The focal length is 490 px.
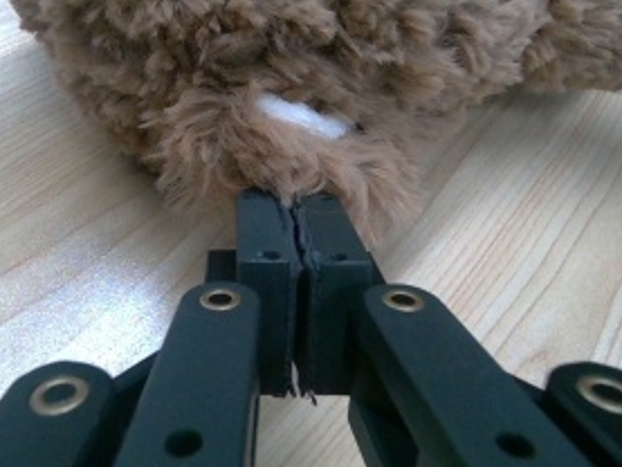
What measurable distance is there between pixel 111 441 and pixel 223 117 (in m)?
0.069

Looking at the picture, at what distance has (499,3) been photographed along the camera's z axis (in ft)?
0.435

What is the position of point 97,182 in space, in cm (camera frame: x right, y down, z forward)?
(-6.6, -1.6, 14.5)

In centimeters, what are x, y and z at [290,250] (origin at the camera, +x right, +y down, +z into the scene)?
(-0.4, 0.3, 8.8)

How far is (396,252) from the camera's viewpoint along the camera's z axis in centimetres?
16.1

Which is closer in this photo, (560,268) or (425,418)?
(425,418)

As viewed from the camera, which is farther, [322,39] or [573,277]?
[573,277]

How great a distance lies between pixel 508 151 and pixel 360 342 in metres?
0.146

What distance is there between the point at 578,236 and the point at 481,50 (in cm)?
9.0

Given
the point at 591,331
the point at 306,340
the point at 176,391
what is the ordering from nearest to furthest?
the point at 176,391 → the point at 306,340 → the point at 591,331

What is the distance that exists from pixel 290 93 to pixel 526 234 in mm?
110

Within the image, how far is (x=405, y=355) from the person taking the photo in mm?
65

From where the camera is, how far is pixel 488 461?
5.0 cm

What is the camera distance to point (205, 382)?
0.058 metres

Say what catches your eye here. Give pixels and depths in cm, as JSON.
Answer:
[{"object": "white tag", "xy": [304, 117], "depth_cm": 10.9}]

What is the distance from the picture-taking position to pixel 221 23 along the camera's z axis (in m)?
0.099

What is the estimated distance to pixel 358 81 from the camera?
11.4 centimetres

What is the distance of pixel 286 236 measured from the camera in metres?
0.092
